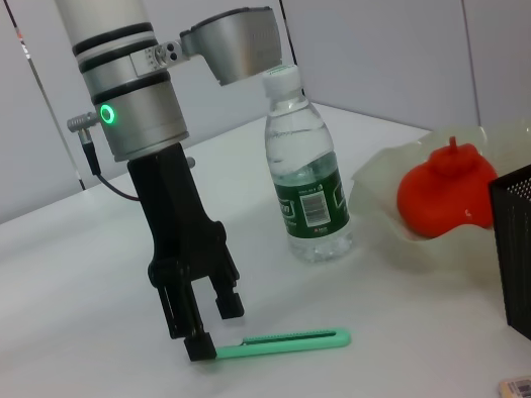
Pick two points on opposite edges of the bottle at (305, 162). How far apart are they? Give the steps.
Actual size ≈ 5.7 cm
Endpoints: (270, 170), (334, 156)
Size in the image = √((334 − 270)² + (170 − 156)²) = 66 px
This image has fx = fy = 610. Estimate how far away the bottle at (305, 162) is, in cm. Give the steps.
Distance = focal length × actual size ÷ size in the image = 610 × 5.7 ÷ 66 = 52.7 cm
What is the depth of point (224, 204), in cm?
75.2
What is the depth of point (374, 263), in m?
0.54
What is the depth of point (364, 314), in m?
0.48
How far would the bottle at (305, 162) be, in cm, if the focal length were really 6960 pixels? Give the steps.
Distance = focal length × actual size ÷ size in the image = 6960 × 5.7 ÷ 66 = 601.1 cm
